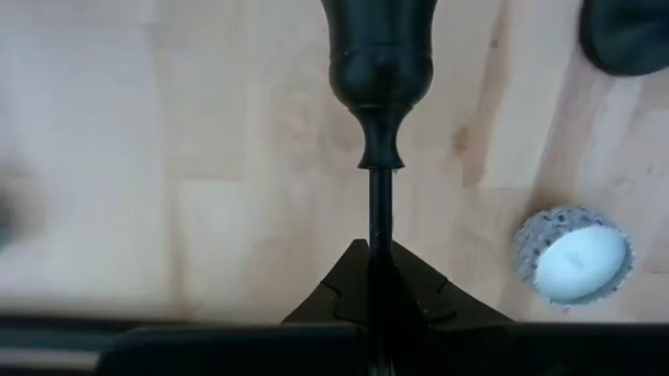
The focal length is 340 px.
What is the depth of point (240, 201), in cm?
23.1
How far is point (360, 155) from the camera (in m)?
0.218
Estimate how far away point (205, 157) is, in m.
0.219
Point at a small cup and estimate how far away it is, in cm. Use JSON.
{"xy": [575, 251], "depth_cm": 20.4}
